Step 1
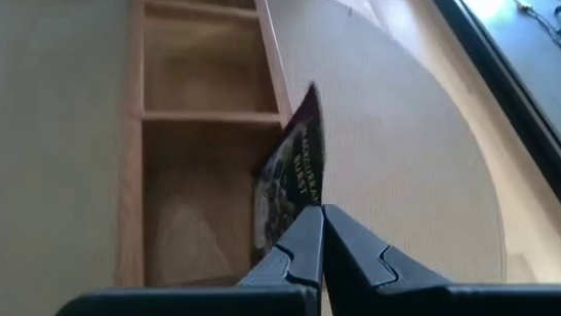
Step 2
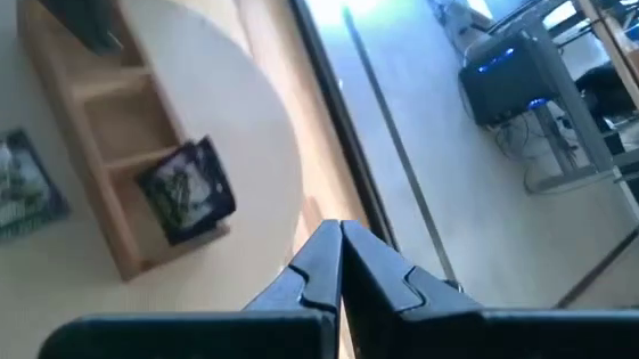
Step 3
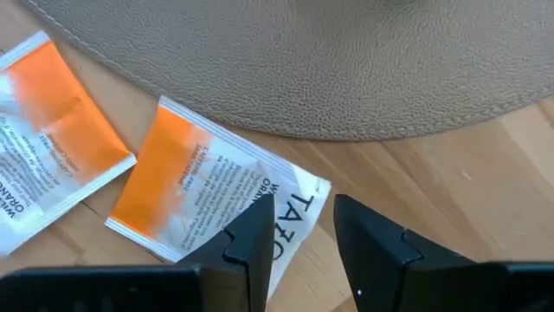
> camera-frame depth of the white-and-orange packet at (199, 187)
126 millimeters
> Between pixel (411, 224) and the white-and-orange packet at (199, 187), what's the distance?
99 millimeters
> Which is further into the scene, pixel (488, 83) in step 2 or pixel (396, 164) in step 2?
pixel (488, 83) in step 2
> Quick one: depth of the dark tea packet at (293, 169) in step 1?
128 millimeters
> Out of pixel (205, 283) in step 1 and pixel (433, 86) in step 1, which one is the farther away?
pixel (433, 86) in step 1
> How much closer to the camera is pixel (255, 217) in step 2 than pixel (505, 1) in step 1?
2178 millimeters
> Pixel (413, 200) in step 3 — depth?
128 millimeters
